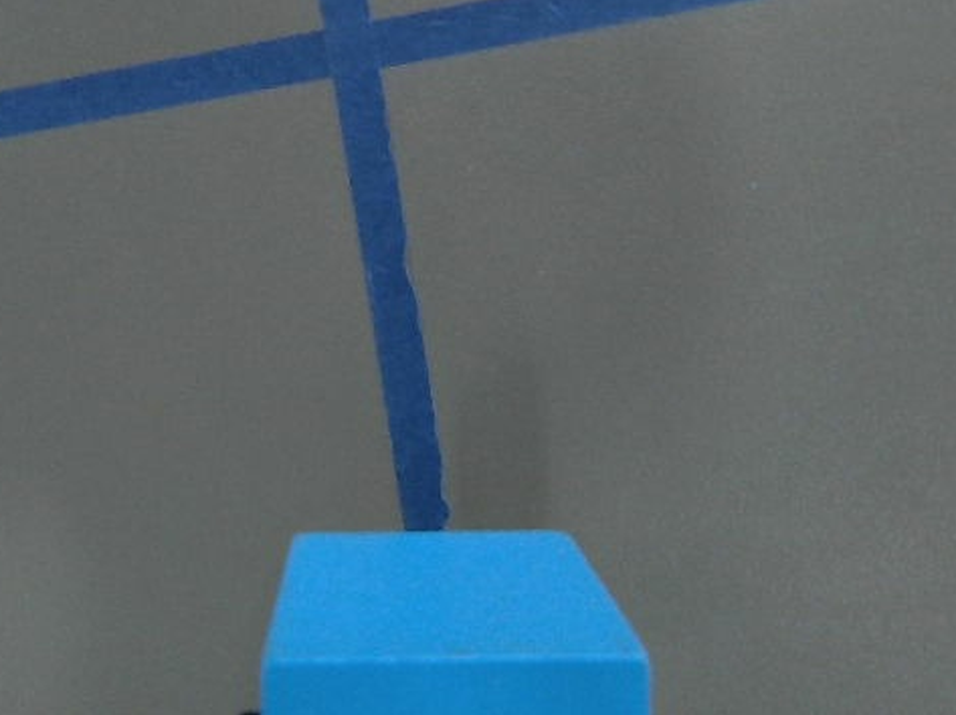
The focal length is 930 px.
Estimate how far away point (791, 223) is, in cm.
18.5
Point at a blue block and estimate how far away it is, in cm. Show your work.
Location: (459, 633)
Opposite edges: (269, 635), (635, 635)
Size in the image = 635 − 269 = 366 px
Actual size ≈ 4.6 cm
Depth = focal length × actual size / size in the image = 930 × 4.6 / 366 = 11.7 cm
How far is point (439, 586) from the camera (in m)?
0.130
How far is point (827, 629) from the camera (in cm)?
18.7
